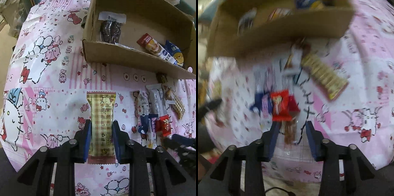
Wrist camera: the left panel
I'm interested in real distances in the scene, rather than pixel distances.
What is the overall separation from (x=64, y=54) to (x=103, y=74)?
3.87 inches

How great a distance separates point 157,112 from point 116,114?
3.45 inches

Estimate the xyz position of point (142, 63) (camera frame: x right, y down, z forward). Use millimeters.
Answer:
(80, -63, 157)

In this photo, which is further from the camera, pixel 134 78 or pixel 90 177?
pixel 134 78

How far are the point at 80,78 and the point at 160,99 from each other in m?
0.171

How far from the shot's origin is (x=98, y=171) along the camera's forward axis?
0.140 meters

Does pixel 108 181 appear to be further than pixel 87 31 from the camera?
Yes

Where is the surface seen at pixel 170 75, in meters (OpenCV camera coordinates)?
(0.182, -0.058, 0.196)

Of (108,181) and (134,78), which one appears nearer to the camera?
(108,181)

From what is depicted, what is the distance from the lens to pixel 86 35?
10.1cm

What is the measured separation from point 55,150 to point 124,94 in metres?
0.156

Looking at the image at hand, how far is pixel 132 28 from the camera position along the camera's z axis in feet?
0.642

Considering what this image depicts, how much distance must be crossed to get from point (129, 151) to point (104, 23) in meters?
0.248

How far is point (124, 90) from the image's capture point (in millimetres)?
190

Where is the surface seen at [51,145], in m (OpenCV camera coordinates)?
(-0.084, 0.084, 0.146)

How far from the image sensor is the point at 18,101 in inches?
6.07

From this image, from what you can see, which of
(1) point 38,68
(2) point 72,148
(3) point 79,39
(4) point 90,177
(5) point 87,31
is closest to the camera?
(2) point 72,148

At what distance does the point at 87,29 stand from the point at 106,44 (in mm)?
32

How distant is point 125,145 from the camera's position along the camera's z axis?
0.073m

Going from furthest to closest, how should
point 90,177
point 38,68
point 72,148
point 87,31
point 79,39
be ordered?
point 79,39, point 38,68, point 90,177, point 87,31, point 72,148

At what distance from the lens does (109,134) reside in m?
0.109

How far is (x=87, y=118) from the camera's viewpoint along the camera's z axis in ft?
0.545

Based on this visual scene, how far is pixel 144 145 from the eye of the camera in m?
0.165
